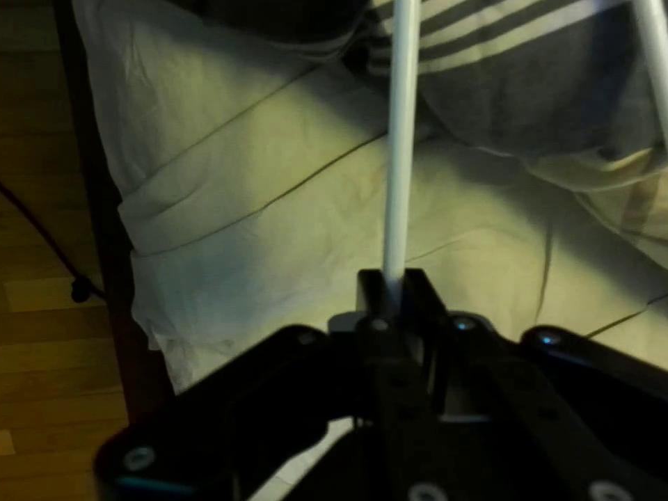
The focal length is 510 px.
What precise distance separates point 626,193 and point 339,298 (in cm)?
15.0

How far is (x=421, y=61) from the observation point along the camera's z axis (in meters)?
0.19

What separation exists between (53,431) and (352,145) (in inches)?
40.30

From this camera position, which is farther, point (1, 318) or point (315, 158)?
point (1, 318)

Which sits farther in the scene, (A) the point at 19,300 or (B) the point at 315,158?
(A) the point at 19,300

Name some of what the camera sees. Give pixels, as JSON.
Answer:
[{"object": "white hanger", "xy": [401, 139]}]

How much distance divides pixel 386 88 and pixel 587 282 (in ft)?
0.64

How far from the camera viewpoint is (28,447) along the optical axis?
3.300 feet

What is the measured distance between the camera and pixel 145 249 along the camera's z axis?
0.29 meters

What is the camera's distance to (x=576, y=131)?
19.6 cm

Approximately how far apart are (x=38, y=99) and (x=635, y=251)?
0.83m

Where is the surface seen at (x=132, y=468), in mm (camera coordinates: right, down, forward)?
(-32, 35, 79)

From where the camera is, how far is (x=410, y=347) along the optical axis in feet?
0.47

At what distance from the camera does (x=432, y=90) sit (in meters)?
0.20

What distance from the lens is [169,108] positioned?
10.11 inches

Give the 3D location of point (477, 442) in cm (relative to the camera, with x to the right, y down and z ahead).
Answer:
(2.5, 3.4, 9.2)

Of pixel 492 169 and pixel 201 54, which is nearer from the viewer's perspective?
pixel 201 54

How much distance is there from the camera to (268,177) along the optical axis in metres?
0.27
